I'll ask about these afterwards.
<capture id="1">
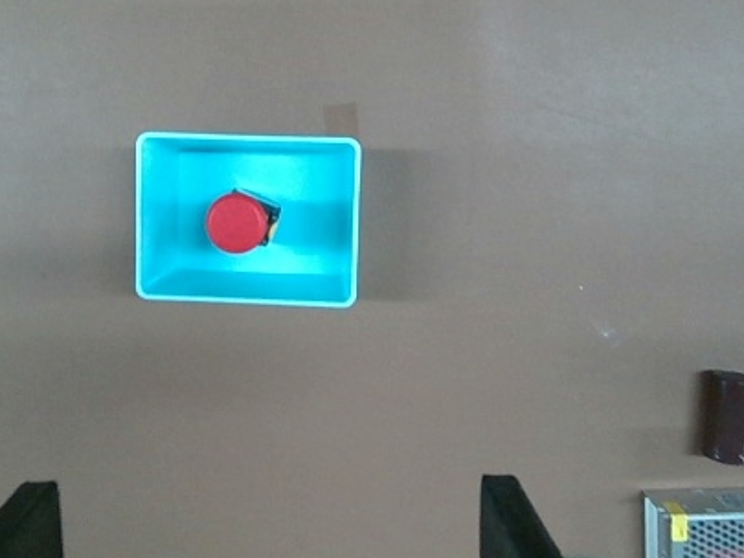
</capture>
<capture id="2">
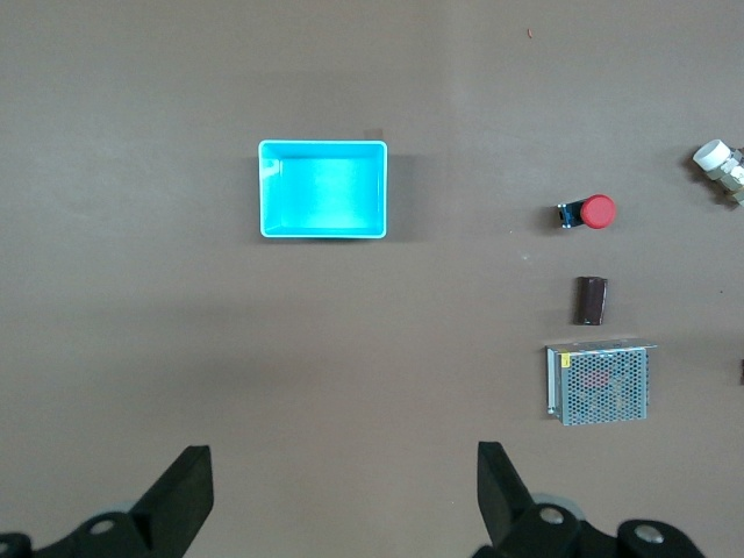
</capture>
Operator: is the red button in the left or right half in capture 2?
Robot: right
